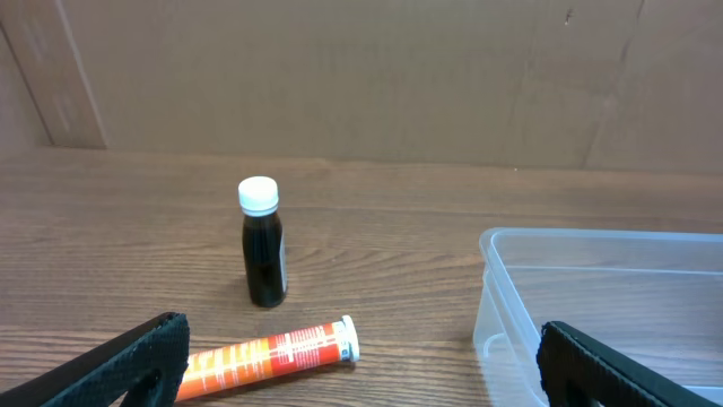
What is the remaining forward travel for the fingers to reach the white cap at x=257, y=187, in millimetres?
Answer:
Roughly 191 mm
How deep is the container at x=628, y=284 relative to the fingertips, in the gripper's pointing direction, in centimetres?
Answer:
Roughly 17 cm
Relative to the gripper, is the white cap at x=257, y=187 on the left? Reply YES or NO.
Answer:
YES
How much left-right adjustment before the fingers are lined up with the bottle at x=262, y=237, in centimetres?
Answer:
Left 8 cm
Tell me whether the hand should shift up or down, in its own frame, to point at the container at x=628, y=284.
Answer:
Down
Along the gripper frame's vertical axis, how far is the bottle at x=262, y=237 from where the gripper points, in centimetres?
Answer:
Down 8 cm
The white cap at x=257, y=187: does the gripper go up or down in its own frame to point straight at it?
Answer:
Down
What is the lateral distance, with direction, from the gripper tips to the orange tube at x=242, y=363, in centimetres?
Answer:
Left 8 cm
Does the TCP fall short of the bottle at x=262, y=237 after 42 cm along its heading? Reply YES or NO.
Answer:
NO
